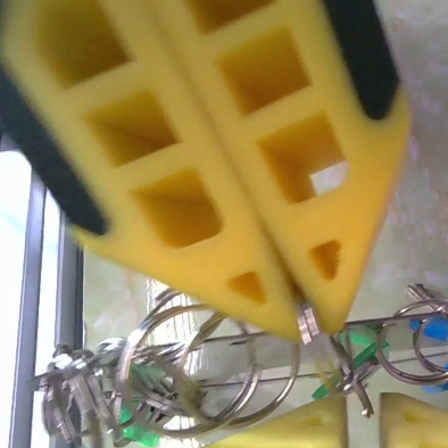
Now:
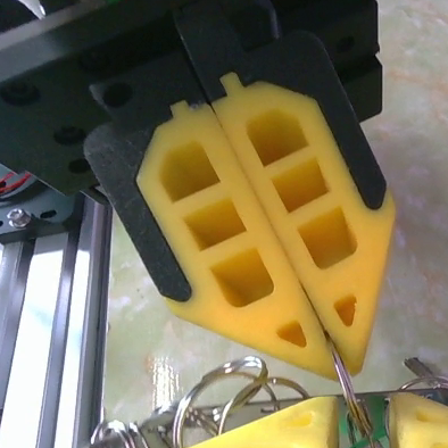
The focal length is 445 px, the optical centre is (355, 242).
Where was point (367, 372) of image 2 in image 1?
[367, 296]
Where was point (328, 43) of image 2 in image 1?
moved
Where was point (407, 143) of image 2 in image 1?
[427, 35]
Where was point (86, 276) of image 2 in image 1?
hidden
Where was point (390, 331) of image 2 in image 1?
[395, 252]
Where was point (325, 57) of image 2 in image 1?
moved
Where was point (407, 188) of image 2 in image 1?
[423, 89]
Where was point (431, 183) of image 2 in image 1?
out of view
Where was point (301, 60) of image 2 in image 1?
moved
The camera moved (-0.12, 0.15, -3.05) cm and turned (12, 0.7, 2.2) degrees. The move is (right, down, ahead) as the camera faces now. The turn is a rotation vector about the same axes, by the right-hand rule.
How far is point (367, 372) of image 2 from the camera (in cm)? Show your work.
Match in image 1: (367, 296)
Lens distortion: small
Corrected for the turn = (367, 296) rotated by (-12, -0.7, -2.2) degrees = (366, 394)
Shift in y = 394 - 372 = 22 px
Pixels from centre = 394 - 242 = 152 px
Depth = (focal length * move down - pixels from centre * move ahead) / shift = (445 * 0.15 - 152 * (-3.05)) / 22 = (66.75 - (-463.6)) / 22 = 530.35 / 22 = 24.1 cm
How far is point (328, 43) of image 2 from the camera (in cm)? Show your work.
Match in image 1: it moved, so can't triangulate
Estimated depth ~ 12.5 cm
